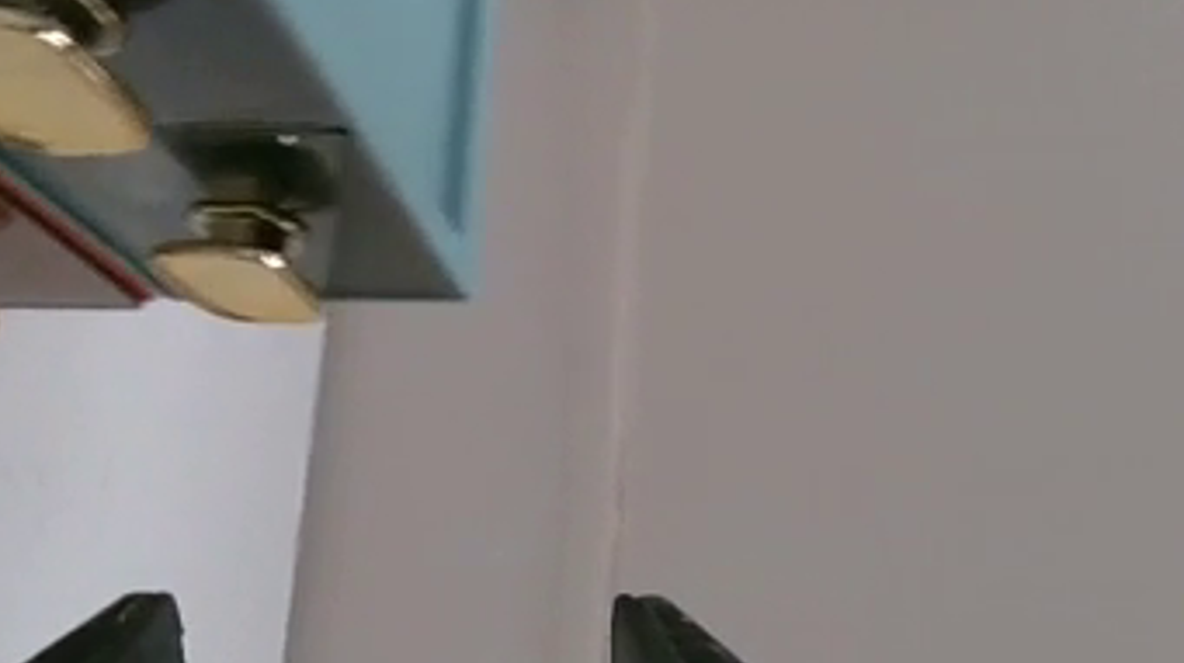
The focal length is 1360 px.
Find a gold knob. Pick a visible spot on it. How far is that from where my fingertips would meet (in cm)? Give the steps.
Where the fingertips would meet: at (386, 622), depth: about 14.9 cm
Gold knob: at (234, 265), depth: about 24.7 cm
Forward = object depth - fingertip depth = 24.7 - 14.9 = 9.8 cm
Right of the fingertips: about -3.2 cm
Down from the fingertips: about -5.4 cm
Straight-line distance = sqrt(forward^2 + right^2 + down^2) = sqrt(9.8^2 + (-3.2)^2 + (-5.4)^2) = 11.6 cm
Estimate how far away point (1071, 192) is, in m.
0.61
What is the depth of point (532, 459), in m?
0.62
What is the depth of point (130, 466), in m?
0.46
